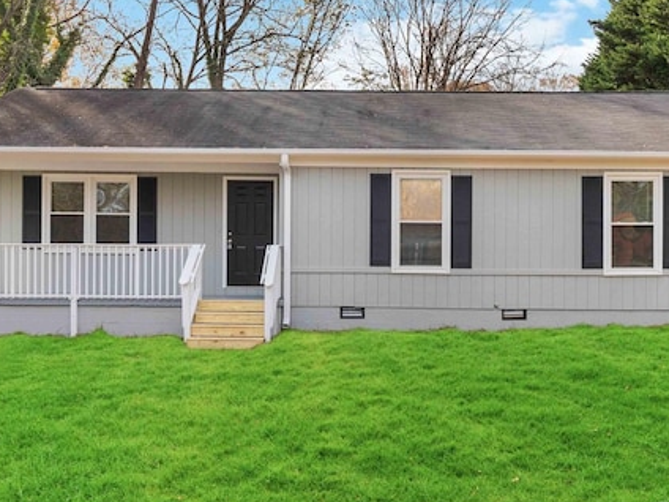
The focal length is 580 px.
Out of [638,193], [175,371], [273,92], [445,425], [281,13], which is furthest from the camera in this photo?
[281,13]

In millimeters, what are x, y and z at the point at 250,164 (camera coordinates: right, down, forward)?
(-1286, -1333, 8959)

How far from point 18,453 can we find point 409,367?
370 centimetres

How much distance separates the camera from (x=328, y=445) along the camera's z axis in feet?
15.4

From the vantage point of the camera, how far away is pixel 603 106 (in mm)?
10055

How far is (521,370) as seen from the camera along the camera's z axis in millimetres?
6175

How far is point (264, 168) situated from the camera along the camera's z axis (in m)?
9.01

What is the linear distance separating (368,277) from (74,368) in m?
3.95

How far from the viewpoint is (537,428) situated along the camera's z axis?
4.81m

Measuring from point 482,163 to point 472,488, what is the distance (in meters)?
5.25

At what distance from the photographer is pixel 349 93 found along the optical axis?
36.5 feet

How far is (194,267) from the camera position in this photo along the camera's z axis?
819 centimetres

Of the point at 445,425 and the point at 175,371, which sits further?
the point at 175,371

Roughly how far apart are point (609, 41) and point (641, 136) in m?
17.3

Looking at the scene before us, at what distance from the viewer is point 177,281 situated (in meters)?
8.52

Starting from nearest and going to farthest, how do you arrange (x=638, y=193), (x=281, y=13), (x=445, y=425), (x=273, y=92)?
(x=445, y=425) < (x=638, y=193) < (x=273, y=92) < (x=281, y=13)

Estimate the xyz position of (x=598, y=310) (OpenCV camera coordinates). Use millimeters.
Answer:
(3924, 879, 8295)

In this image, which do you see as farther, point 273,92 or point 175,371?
point 273,92

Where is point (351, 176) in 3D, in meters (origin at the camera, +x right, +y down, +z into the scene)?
(0.26, -1.12, 8.51)

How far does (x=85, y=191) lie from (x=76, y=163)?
0.59 metres

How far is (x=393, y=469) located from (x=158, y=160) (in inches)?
238

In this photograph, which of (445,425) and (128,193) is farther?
(128,193)

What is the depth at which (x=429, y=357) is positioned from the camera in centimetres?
676
